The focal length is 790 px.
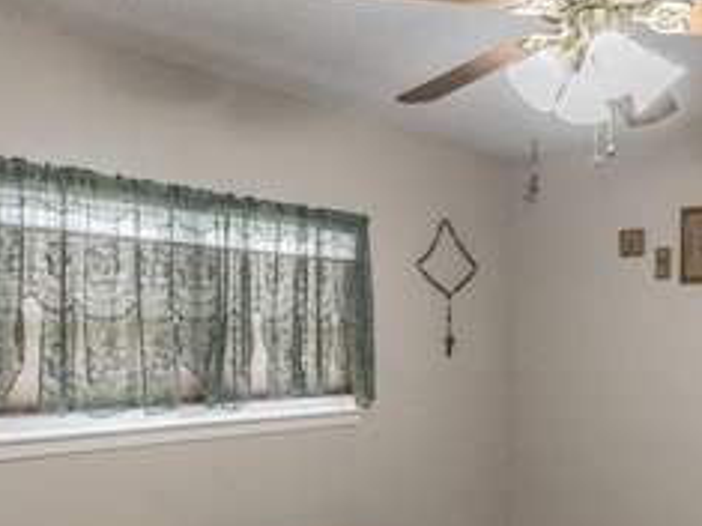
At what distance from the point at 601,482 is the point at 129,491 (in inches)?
90.4

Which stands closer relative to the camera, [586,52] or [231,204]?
[586,52]

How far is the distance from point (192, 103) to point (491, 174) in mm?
1767

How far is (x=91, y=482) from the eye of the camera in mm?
2768

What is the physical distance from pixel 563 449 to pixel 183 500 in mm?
2036

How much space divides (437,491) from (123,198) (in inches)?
80.5

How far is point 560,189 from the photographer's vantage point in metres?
4.18

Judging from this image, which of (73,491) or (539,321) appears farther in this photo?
(539,321)

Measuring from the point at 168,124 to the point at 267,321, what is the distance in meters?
0.84

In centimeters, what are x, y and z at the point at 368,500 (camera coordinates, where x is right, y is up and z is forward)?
(10, -109, 356)

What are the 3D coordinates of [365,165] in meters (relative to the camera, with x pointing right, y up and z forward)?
(0.09, 0.42, 3.69)

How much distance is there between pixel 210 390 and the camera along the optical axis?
309cm

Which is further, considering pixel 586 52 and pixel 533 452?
pixel 533 452

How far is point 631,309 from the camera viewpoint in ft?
12.4

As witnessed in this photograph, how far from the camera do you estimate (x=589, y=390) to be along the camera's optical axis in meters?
3.93

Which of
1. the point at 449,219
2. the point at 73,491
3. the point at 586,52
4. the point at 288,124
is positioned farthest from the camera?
the point at 449,219

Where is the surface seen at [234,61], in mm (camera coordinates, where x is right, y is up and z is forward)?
(-398, 717, 3062)

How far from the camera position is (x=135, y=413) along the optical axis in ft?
9.76

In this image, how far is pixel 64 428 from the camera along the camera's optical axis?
276 cm

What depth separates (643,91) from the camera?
1779mm

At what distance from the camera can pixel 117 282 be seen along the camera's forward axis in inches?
114

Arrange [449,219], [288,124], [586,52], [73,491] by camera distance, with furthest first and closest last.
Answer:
1. [449,219]
2. [288,124]
3. [73,491]
4. [586,52]

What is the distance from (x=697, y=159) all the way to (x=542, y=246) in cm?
95
